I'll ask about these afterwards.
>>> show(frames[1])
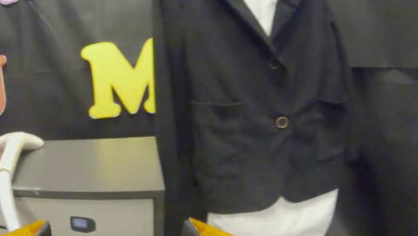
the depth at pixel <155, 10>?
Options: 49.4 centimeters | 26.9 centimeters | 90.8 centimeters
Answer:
49.4 centimeters
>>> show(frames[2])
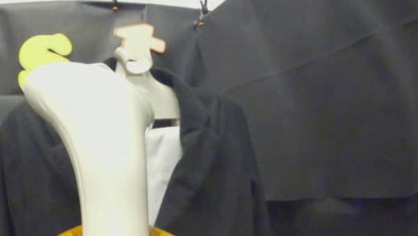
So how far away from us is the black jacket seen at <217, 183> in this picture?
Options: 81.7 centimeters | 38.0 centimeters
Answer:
38.0 centimeters
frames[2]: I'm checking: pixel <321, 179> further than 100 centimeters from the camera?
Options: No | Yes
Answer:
No
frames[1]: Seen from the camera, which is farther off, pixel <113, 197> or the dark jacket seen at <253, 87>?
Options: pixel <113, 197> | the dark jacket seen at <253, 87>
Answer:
the dark jacket seen at <253, 87>
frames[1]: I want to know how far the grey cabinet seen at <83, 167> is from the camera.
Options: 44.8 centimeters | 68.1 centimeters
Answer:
44.8 centimeters
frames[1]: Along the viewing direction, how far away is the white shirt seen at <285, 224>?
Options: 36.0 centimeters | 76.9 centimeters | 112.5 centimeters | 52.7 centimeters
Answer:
52.7 centimeters
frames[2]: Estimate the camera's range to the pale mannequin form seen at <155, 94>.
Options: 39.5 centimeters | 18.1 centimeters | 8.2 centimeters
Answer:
39.5 centimeters
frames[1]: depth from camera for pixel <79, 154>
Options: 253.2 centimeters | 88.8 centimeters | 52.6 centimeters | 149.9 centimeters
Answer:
52.6 centimeters
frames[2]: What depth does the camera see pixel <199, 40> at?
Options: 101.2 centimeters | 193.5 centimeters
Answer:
101.2 centimeters
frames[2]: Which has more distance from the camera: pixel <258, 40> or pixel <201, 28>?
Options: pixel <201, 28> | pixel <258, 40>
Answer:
pixel <201, 28>
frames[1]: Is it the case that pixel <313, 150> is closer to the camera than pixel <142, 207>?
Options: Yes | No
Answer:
No
